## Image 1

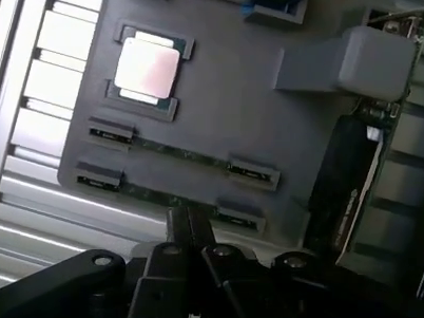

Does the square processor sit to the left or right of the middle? left
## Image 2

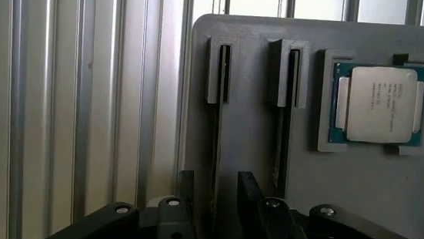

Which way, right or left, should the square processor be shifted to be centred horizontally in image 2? left
